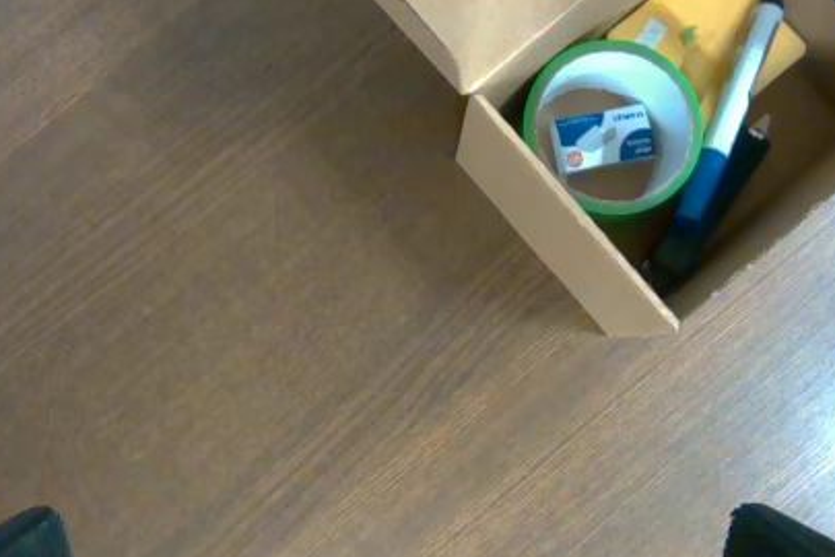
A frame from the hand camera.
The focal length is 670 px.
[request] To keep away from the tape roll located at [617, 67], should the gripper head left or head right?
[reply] Left.
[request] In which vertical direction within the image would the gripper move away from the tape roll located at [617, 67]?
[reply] Down.
